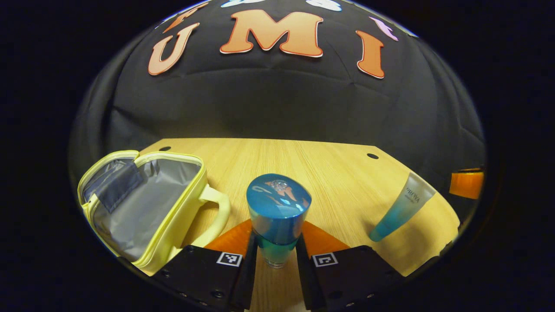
whats closer to the camera point <327, 205> or the blue-capped bottle near <277, 216>
the blue-capped bottle near <277, 216>
Estimate depth: the tabletop near <329, 173>. No need to be exact.
about 36cm
Not the pixel distance, the real one: how far is the blue-capped bottle near <277, 216> from point <333, 107>? No need to be exact.
about 55cm
